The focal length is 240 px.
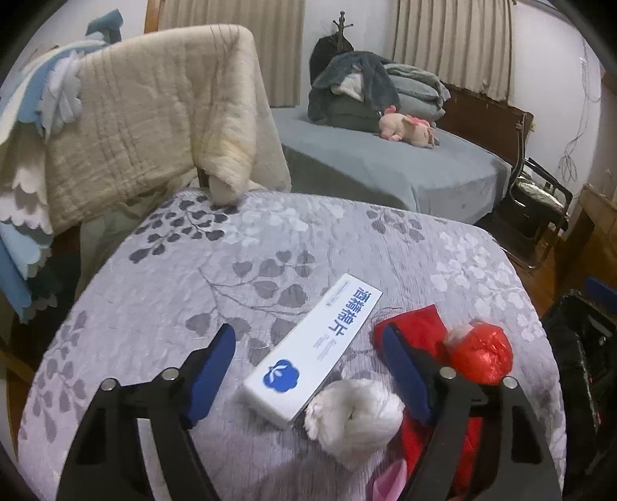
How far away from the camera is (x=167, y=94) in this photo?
239 mm

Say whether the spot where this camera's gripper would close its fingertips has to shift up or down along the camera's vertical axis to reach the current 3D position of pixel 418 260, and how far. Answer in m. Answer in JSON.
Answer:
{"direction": "up", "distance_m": 0.038}

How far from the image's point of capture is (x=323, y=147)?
2.461 feet

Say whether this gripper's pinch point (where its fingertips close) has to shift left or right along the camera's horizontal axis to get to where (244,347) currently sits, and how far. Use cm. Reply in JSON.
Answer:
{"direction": "left", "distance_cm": 5.0}

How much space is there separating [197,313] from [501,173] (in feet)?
6.284

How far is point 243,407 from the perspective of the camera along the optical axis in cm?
13.8

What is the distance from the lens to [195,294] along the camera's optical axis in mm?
206

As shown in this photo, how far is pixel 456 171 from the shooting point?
78.1 centimetres

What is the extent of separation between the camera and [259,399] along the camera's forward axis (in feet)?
0.320

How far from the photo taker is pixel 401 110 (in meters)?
1.045

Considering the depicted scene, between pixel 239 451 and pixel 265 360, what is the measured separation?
0.077 metres

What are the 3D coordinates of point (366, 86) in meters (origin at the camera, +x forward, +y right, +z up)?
(0.990, 0.319, 0.957)

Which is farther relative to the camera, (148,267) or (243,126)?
(243,126)

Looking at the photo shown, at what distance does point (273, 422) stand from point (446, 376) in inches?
4.27

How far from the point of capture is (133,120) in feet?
0.747

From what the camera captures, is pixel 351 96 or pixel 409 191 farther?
pixel 351 96

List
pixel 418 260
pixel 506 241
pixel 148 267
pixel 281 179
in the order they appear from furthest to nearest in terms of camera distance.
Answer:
pixel 506 241 → pixel 281 179 → pixel 418 260 → pixel 148 267

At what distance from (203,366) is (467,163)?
134.6cm

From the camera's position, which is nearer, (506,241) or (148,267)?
(148,267)

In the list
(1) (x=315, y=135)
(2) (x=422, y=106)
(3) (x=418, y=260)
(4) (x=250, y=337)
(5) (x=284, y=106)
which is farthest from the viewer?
(5) (x=284, y=106)

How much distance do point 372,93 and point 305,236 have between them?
1187 millimetres

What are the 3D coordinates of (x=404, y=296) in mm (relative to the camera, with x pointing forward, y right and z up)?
(223, 97, -34)

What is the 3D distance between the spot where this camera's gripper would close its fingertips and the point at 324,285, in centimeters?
10.0

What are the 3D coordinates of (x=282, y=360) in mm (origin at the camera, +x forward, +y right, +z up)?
(113, -13, -50)

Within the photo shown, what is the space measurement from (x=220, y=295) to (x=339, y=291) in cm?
11.8

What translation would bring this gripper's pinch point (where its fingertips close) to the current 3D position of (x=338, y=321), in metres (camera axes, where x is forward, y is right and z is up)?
(0.004, 0.018, 0.001)

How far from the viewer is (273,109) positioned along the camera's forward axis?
1622 mm
